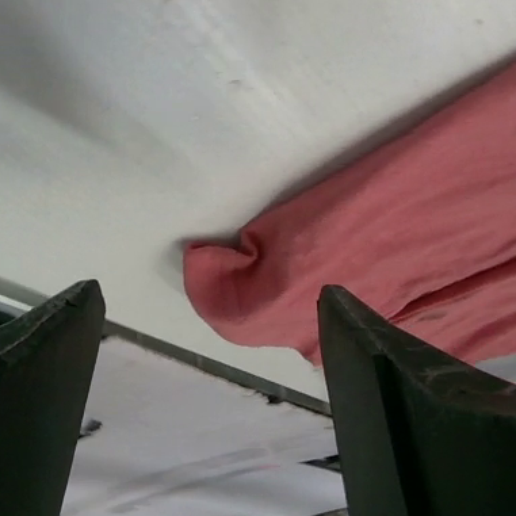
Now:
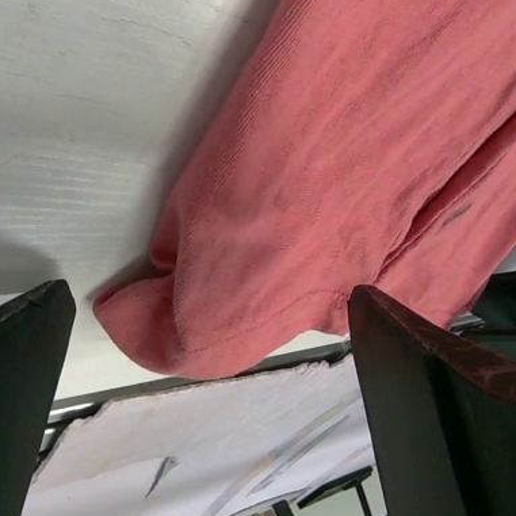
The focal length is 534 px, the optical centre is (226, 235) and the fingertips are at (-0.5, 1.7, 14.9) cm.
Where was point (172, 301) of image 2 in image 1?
[244, 275]
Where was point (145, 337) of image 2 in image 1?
[206, 289]
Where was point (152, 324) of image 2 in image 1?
[216, 282]
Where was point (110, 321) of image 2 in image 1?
[191, 265]
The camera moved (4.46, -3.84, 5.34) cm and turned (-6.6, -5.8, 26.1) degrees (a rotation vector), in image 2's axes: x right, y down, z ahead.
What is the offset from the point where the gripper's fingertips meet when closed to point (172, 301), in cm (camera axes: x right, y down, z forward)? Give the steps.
In image 1: (244, 275)
Lens distortion: small
Without the rotation = (244, 275) rotated by (6.6, 5.8, -26.1) degrees = (299, 191)
Disparity in x = 299 − 172 = 127 px
Pixels from centre = 299 − 226 = 73 px
Depth = (focal length × move right − pixels from centre × move ahead) ÷ disparity = (534 × 4.46 − 73 × 5.34) ÷ 127 = (2381.64 − 389.82) ÷ 127 = 1991.82 ÷ 127 = 15.7 cm
Right of the camera = (x − centre x) × depth ÷ focal length = (172 − 226) × 15.7 ÷ 534 = -1.6 cm
Down from the camera = (y − centre y) × depth ÷ focal length = (301 − 235) × 15.7 ÷ 534 = 1.9 cm
Offset = (right, down, depth) − fingertips = (-1.6, 1.9, 15.7) − (-0.5, 1.7, 14.9) = (-1.1, 0.2, 0.8) cm
Between the fingers? yes
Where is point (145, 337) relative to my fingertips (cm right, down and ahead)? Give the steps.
In image 1: (206, 289)
Lens distortion: small
Without the rotation = (206, 289) rotated by (6.6, 5.8, -26.1) degrees = (270, 221)
Disparity in x = 270 − 145 = 125 px
Pixels from centre = 270 − 226 = 44 px
Depth = (focal length × move right − pixels from centre × move ahead) ÷ disparity = (534 × 4.46 − 44 × 5.34) ÷ 125 = (2381.64 − 234.96) ÷ 125 = 2146.68 ÷ 125 = 17.2 cm
Right of the camera = (x − centre x) × depth ÷ focal length = (145 − 226) × 17.2 ÷ 534 = -2.6 cm
Down from the camera = (y − centre y) × depth ÷ focal length = (337 − 235) × 17.2 ÷ 534 = 3.3 cm
Offset = (right, down, depth) − fingertips = (-2.6, 3.3, 17.2) − (-0.5, 1.7, 14.9) = (-2.1, 1.6, 2.3) cm
Between the fingers? no
